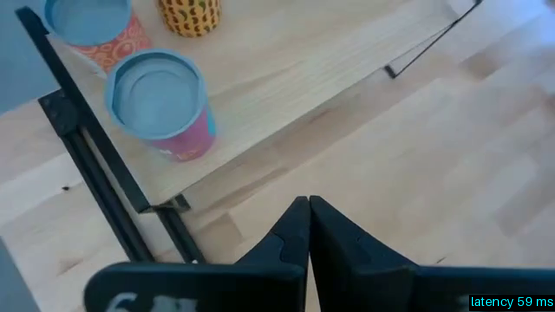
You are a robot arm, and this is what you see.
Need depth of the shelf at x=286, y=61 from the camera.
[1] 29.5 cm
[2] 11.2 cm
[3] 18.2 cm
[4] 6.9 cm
1
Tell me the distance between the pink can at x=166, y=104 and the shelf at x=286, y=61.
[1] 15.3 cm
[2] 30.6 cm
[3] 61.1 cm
1
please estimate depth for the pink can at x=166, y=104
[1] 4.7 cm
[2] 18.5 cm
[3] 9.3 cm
2
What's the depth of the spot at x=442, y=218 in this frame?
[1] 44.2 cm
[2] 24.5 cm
1
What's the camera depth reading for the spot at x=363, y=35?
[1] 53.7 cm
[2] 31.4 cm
2
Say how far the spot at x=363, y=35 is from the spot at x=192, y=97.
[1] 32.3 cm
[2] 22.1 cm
2
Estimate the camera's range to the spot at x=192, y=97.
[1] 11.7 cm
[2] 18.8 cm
2
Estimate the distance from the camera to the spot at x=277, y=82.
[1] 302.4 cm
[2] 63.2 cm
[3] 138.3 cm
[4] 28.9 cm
4
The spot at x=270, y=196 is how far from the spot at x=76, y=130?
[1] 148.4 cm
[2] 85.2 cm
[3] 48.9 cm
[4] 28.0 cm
4
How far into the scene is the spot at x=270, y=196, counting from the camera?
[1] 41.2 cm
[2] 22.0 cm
1
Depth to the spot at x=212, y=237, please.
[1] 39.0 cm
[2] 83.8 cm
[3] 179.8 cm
1
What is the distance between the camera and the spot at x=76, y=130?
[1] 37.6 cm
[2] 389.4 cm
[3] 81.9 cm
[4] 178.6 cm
1
